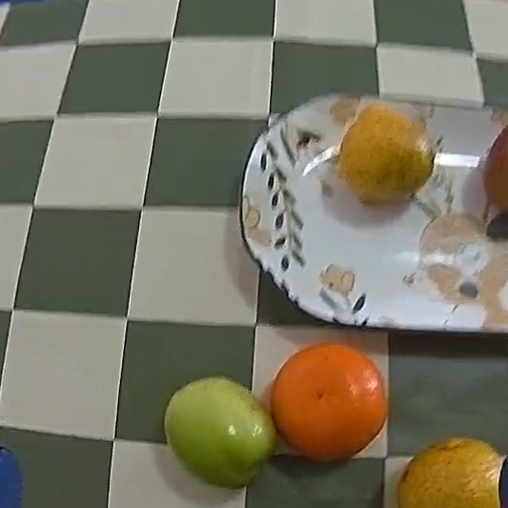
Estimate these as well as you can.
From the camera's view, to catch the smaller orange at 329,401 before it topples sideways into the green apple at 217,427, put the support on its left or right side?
left
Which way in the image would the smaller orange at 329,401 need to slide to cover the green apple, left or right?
left
